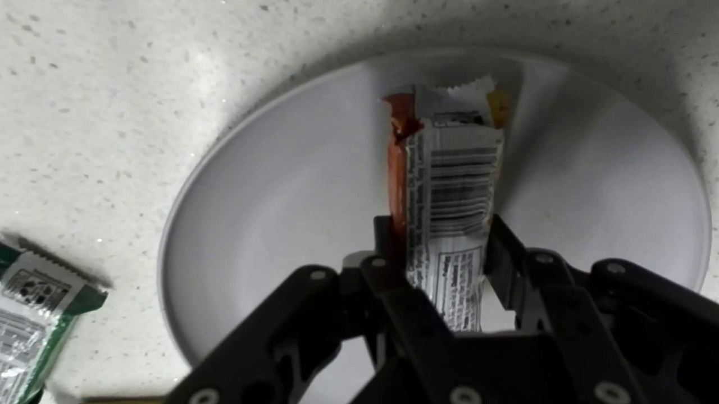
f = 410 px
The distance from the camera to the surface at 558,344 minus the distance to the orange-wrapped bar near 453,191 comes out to -5.9 centimeters.
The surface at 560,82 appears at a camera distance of 15.6 centimeters.
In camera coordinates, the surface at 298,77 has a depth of 16.2 centimeters.
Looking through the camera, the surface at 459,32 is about 15.5 centimeters away.
